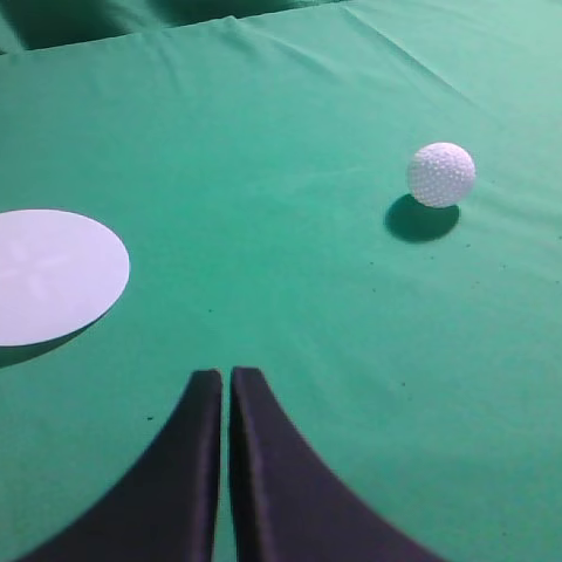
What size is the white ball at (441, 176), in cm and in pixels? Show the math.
Physical size ≈ 3.9 cm
Edge pixels: (441, 143), (441, 207)
Size in the image = 207 − 143 = 64 px
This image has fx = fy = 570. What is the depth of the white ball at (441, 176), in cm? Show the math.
Depth = focal length × physical size ÷ size in the image = 570 × 3.9 ÷ 64 = 34.7 cm
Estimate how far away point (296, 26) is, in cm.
64.2
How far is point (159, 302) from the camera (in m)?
0.32
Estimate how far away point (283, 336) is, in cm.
29.7
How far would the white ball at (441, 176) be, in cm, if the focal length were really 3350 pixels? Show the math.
Depth = focal length × physical size ÷ size in the image = 3350 × 3.9 ÷ 64 = 204.1 cm
